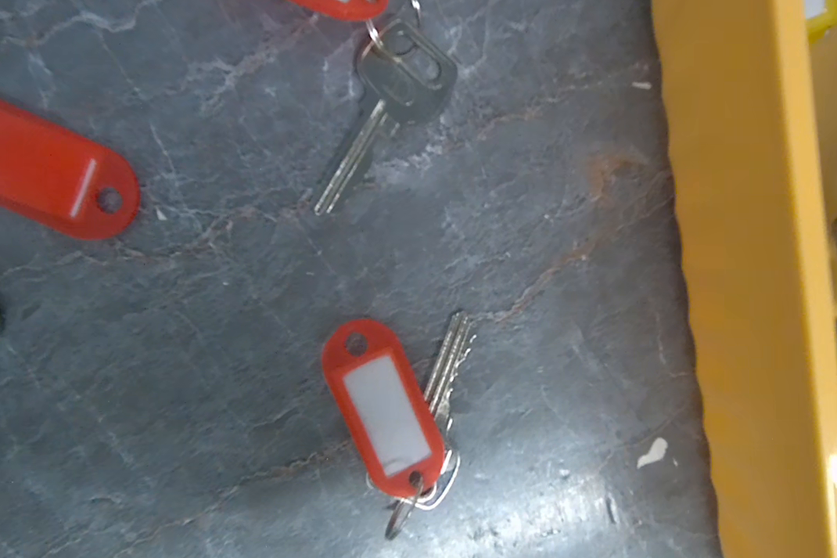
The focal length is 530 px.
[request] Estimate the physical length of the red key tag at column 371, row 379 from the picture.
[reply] 1.9 in
